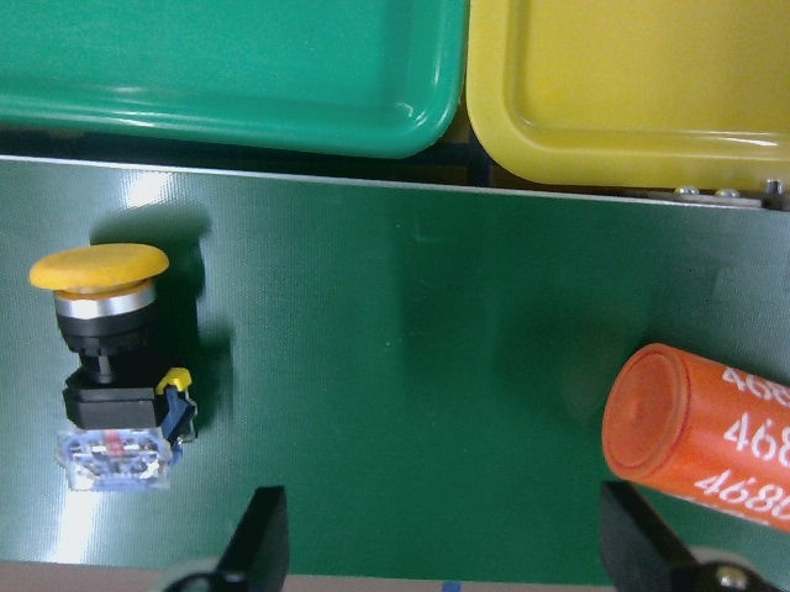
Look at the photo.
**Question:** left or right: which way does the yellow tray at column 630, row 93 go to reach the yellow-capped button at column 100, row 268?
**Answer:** Left

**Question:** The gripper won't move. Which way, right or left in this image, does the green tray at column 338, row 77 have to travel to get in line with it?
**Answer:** Right

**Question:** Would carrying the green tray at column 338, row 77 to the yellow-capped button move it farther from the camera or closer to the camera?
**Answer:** Closer

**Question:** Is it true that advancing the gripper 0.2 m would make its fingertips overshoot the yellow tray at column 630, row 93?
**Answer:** Yes

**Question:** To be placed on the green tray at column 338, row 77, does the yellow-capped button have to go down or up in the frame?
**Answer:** Up

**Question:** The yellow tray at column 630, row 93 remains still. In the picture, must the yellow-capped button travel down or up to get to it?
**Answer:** Up

